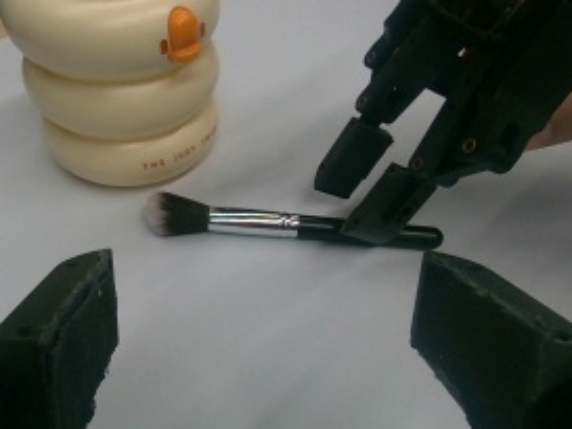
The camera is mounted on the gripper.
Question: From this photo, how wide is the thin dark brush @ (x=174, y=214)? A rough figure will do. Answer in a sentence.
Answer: My estimate is 2 cm.

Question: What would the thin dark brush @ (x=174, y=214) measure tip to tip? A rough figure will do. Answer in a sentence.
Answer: It comes to about 3 cm.

